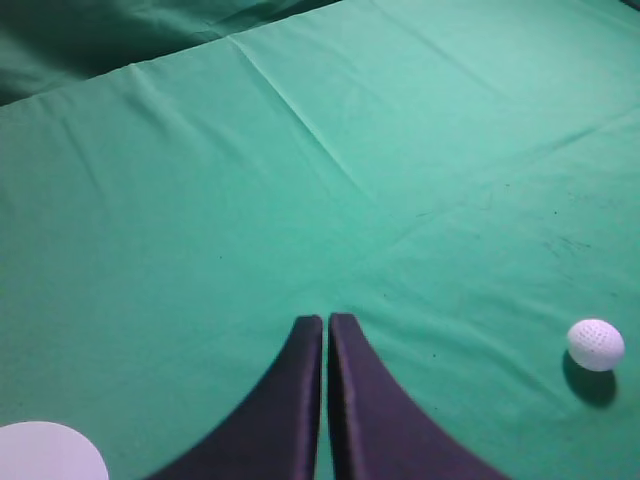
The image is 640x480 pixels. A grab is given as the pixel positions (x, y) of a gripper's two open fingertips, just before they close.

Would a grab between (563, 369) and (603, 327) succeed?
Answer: Yes

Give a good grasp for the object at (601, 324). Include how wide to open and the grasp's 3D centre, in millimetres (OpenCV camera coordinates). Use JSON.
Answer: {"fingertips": [[577, 315], [602, 389]], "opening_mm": 61, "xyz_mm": [216, 103, 399]}

